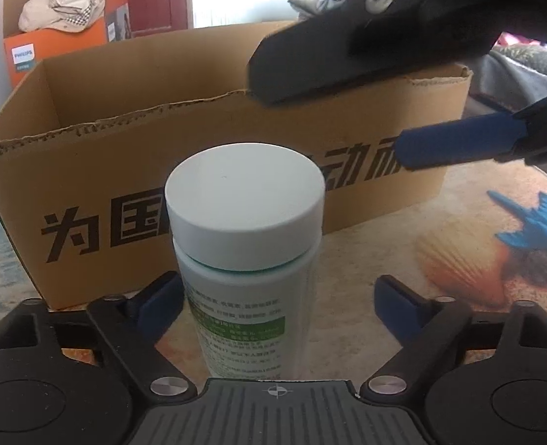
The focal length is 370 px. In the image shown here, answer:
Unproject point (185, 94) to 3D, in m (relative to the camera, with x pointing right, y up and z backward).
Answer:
(-0.090, 0.129, -0.353)

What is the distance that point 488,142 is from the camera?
0.110 m

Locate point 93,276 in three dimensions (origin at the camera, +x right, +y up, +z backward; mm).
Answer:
(-101, -32, -189)

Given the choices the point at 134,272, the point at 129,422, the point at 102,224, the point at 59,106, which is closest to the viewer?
the point at 129,422

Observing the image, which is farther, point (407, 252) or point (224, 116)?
point (407, 252)

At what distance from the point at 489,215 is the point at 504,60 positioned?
32.1cm

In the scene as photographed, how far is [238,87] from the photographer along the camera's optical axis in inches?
14.64

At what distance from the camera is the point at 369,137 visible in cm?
21.1

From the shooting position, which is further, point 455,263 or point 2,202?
point 455,263

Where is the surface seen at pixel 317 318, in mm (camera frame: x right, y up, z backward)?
(24, -53, -198)

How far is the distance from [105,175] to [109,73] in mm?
206

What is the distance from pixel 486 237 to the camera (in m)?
0.246

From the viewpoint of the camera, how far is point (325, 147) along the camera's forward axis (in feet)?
0.662

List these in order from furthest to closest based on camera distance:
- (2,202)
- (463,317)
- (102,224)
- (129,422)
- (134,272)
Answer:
(134,272), (102,224), (2,202), (463,317), (129,422)

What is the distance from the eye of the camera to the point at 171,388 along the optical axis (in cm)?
6.3

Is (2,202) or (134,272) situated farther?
(134,272)

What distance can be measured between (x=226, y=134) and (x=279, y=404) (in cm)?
13.6

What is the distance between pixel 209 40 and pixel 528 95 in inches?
15.69

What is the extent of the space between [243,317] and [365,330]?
10.2cm

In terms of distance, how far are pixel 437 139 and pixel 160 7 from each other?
200.5 centimetres

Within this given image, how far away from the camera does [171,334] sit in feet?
0.619

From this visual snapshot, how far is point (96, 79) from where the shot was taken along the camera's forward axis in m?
0.305

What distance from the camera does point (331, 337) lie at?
188mm
